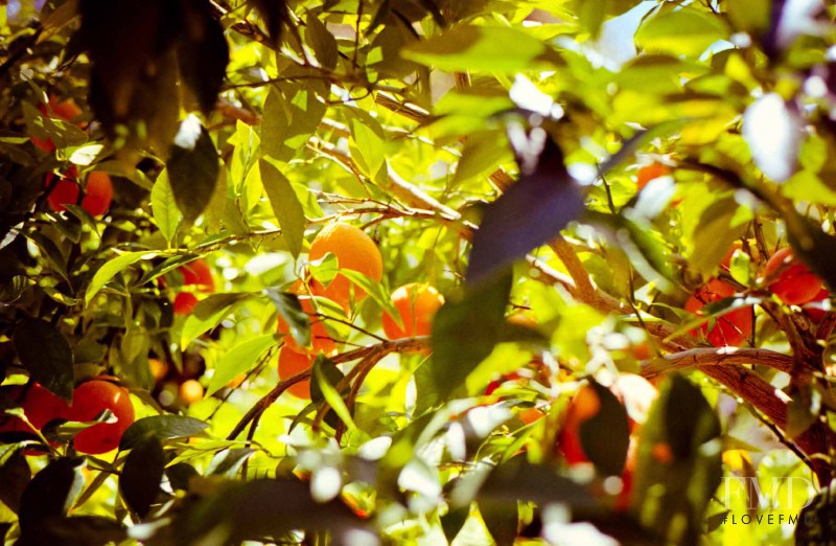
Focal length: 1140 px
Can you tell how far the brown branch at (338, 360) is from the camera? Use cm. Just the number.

96.5

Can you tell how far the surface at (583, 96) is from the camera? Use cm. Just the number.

67.1

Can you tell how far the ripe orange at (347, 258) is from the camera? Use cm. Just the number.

102.3

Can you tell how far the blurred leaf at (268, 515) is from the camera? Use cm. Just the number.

59.7

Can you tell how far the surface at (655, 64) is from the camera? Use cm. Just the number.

66.0

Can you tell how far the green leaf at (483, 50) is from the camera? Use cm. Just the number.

64.8

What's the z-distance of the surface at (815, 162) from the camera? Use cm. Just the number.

66.3

